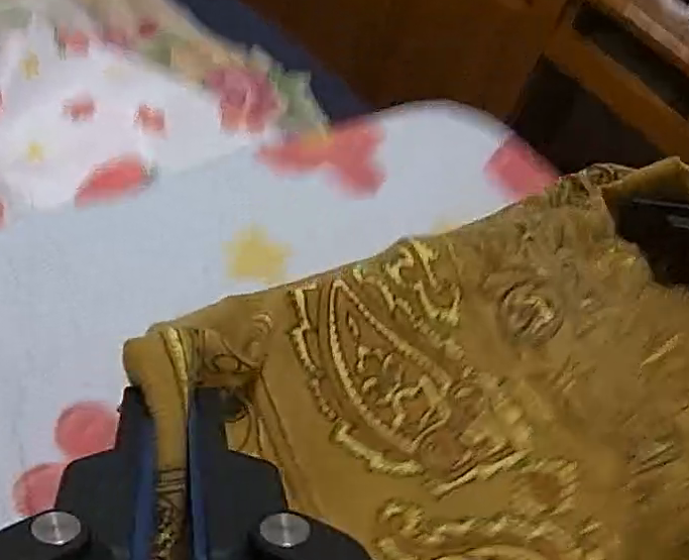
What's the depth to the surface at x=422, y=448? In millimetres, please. 144
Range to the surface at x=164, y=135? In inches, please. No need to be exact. 21
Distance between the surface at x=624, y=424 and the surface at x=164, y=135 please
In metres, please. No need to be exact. 0.47
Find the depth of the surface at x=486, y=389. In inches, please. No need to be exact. 6
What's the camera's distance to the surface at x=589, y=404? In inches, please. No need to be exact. 7
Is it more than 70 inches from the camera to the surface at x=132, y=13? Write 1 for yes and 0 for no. 0
